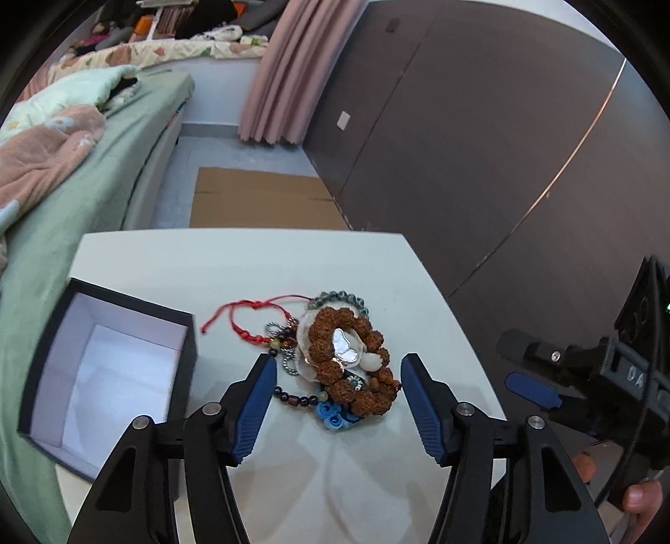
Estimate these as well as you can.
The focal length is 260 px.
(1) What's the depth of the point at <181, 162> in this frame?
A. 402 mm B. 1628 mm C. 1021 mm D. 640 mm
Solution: C.
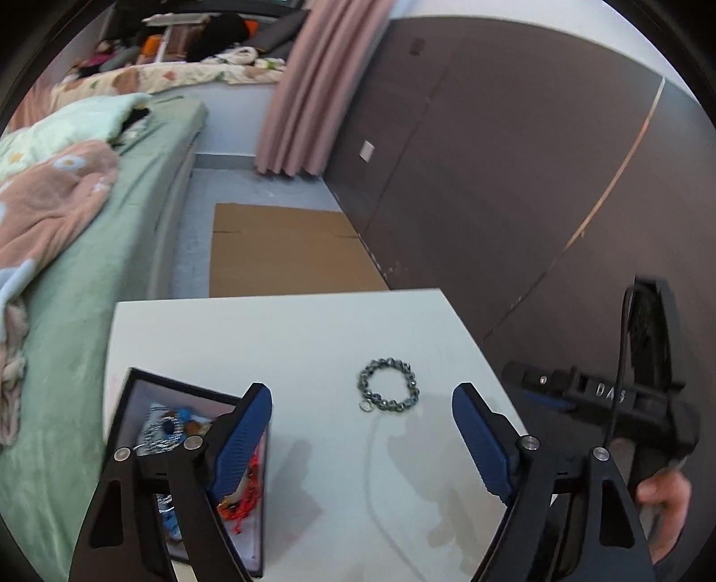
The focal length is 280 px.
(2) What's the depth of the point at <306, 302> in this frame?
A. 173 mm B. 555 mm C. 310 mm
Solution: C.
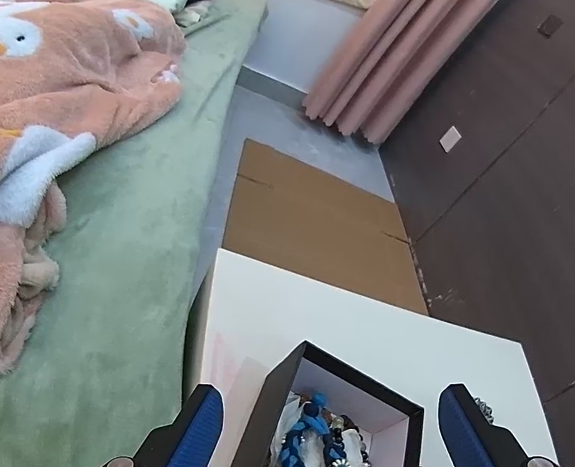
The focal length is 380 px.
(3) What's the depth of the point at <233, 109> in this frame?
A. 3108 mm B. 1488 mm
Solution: B.
